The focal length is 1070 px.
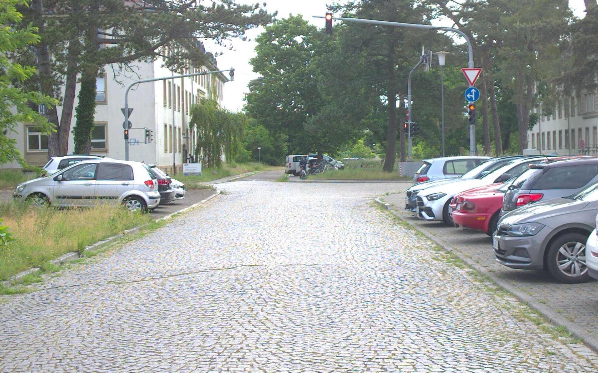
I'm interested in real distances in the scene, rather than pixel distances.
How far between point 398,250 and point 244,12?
3074 centimetres

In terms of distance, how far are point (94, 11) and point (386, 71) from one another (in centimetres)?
2488

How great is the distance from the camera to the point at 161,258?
1630cm

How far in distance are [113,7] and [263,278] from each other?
116ft

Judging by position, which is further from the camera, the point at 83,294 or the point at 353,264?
the point at 353,264

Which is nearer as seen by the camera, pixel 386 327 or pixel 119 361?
pixel 119 361

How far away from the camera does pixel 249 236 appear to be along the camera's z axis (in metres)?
20.1

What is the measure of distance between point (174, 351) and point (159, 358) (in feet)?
1.14

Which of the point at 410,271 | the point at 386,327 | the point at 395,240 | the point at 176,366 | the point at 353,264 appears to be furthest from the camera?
the point at 395,240

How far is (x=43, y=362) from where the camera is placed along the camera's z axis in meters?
8.03

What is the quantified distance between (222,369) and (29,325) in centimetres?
305

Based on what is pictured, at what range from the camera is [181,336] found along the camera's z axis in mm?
8958

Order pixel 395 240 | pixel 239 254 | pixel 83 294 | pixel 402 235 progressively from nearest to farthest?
1. pixel 83 294
2. pixel 239 254
3. pixel 395 240
4. pixel 402 235

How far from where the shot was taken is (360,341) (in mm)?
8619

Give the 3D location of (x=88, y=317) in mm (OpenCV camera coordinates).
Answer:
(-2019, 1303, 10355)

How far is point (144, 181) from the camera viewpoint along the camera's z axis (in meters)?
27.6

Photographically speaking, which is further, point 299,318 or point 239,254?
point 239,254

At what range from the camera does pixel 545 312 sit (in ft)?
35.2

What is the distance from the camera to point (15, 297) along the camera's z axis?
12.4 metres

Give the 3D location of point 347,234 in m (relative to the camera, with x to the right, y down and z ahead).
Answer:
(0.97, 0.99, 20.39)

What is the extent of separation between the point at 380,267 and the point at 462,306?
3832 mm

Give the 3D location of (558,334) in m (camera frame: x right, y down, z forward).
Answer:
(2.33, 1.35, 9.51)

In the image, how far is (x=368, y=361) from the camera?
25.5ft
